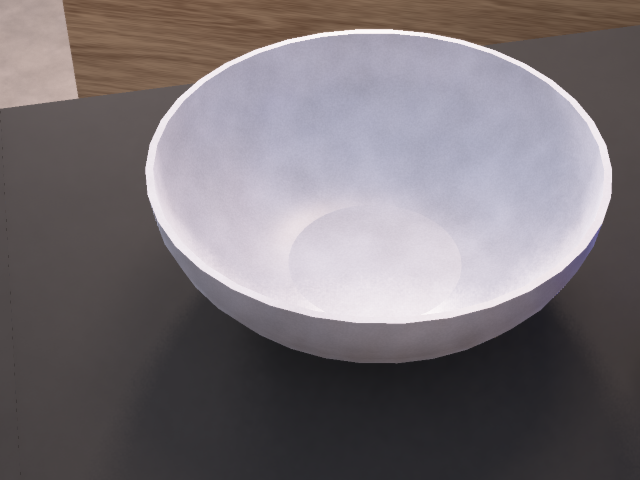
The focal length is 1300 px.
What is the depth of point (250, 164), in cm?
56.2
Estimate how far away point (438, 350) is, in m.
0.457
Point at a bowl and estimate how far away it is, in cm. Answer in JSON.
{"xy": [378, 192], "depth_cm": 57.1}
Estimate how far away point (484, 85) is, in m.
0.564
